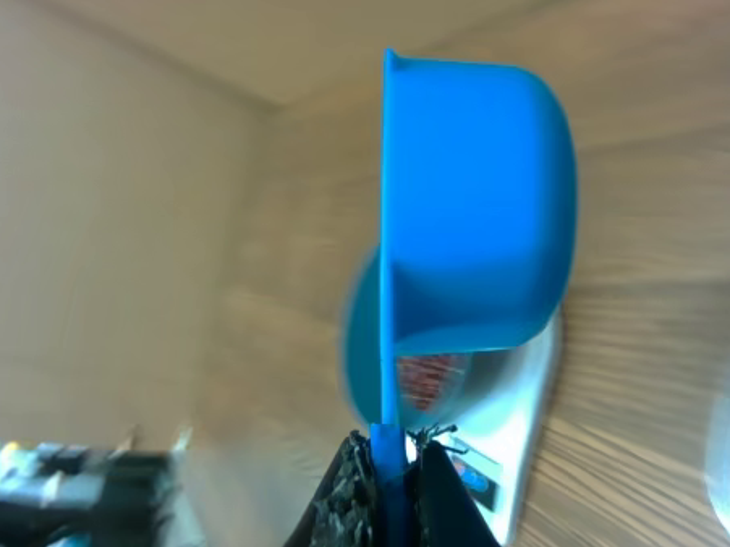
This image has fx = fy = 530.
does the point at x=109, y=25 sit closer to the lens than the point at x=615, y=470 does
No.
What's the straight distance from the point at x=217, y=473 over to the point at x=204, y=515 (centimeters)? Reply in plain English.
Going straight from the point at x=217, y=473 to the point at x=204, y=515 covers 7.8 centimetres.
How far does the camera sit from the point at x=251, y=318 (centimeters)? Reply in plain English.
Relative to the camera, the point at x=251, y=318 sits at a depth of 96.6 centimetres.
